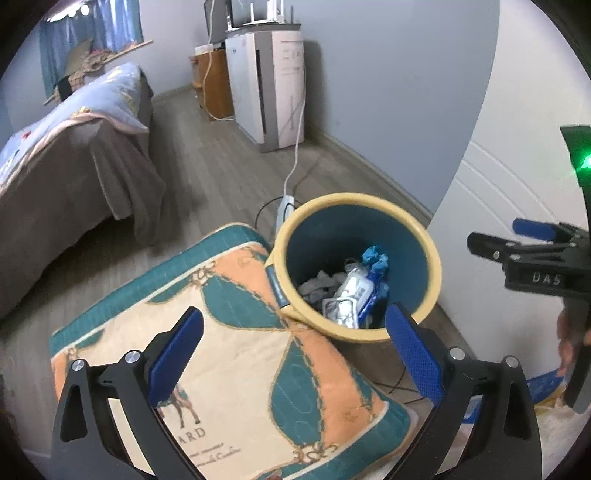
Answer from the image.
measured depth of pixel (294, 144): 102.0 centimetres
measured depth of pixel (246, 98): 82.4 centimetres
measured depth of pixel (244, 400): 22.3 centimetres
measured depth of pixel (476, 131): 26.2 centimetres
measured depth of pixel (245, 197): 78.8 centimetres
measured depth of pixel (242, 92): 82.9 centimetres
